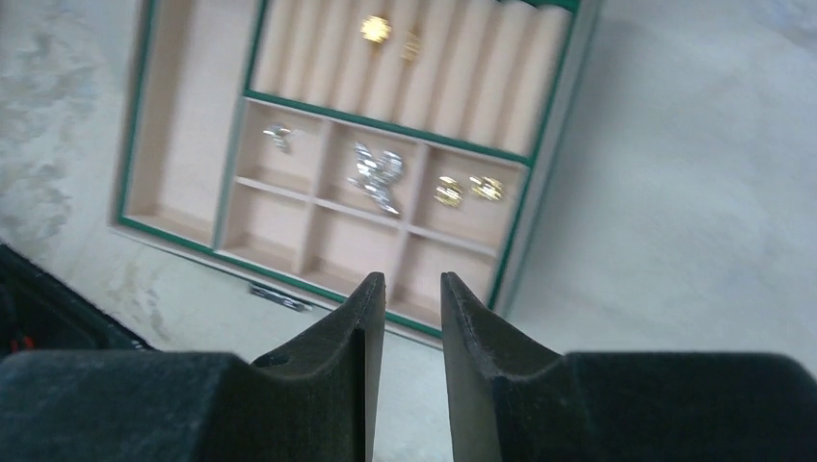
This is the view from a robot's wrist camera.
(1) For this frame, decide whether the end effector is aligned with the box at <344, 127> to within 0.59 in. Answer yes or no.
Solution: no
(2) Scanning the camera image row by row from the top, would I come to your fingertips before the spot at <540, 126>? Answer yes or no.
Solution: no
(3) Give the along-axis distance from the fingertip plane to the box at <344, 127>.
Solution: 90 mm
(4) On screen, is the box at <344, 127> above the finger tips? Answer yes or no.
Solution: yes
